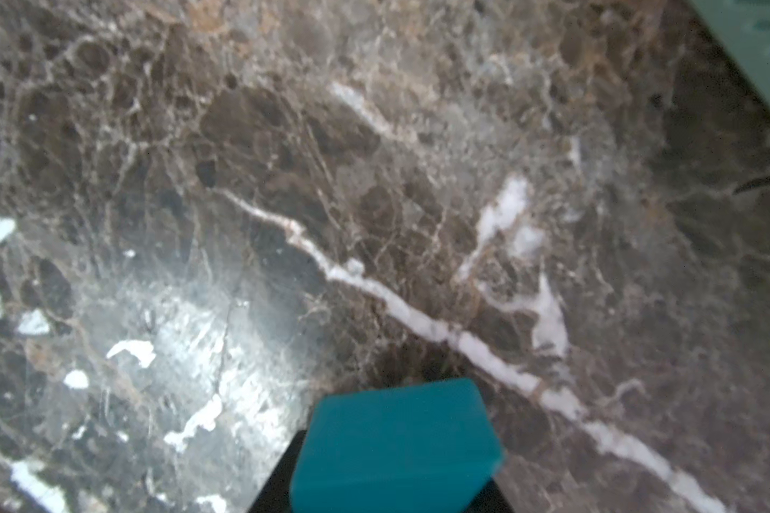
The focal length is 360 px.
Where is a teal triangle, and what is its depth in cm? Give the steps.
Position in the image: (398, 461)
Endpoints: (290, 492), (500, 464)
Apparent size = √((500 - 290)² + (492 - 464)²) = 212 px
Actual size ≈ 3.9 cm
Distance = focal length · actual size / apparent size = 360 · 3.9 / 212 = 6.6 cm
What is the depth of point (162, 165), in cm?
9.1
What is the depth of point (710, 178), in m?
0.087
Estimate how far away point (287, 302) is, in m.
0.095
